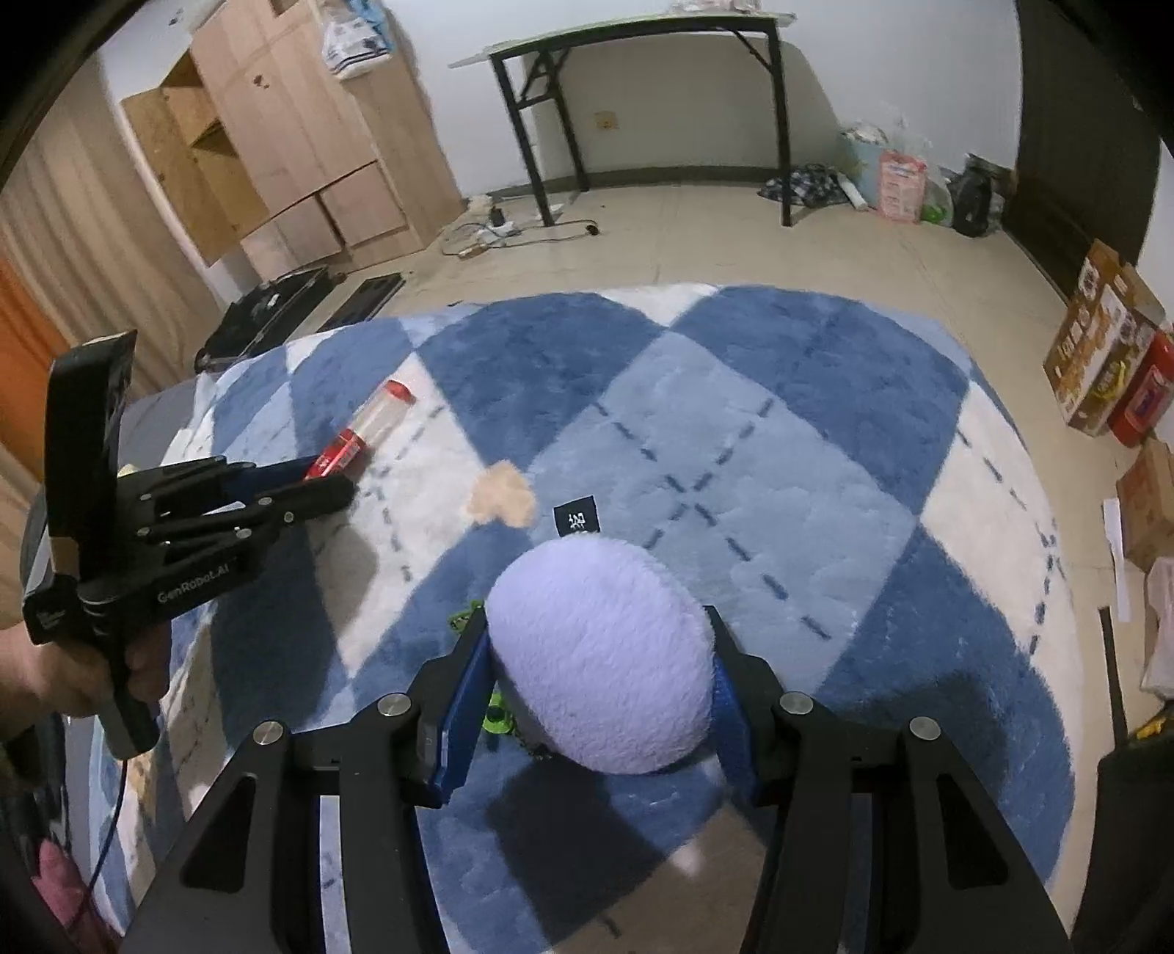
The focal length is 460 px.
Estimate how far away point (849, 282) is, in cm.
100.9
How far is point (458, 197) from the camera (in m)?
1.69
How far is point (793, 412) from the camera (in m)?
0.16
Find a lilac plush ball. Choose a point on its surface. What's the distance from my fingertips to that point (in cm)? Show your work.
Where the fingertips would meet: at (590, 631), depth ≈ 12.9 cm
Lilac plush ball: at (601, 643), depth ≈ 9.3 cm
Forward = object depth - fingertip depth = 9.3 - 12.9 = -3.6 cm
Right of the fingertips ≈ 0.2 cm
Down from the fingertips ≈ -0.7 cm
Straight-line distance = √(forward² + right² + down²) = √((-3.6)² + 0.2² + (-0.7)²) = 3.7 cm
